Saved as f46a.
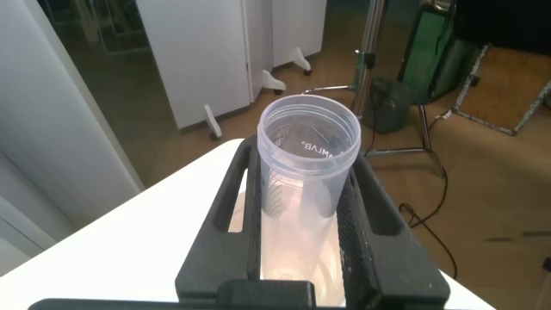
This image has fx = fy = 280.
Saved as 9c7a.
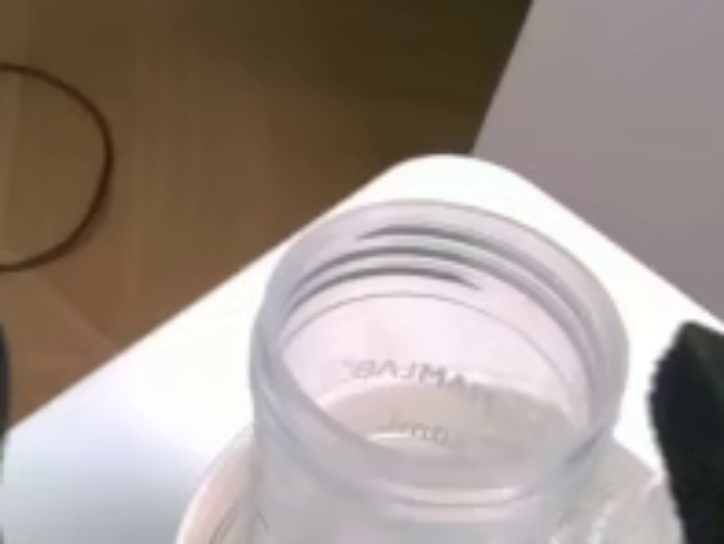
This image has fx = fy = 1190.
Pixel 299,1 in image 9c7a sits 165.7 cm from the camera.
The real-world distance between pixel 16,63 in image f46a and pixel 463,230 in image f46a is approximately 137.4 cm.
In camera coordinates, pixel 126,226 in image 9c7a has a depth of 133.8 cm.
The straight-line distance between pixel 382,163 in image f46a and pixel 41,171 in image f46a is 122.5 cm.
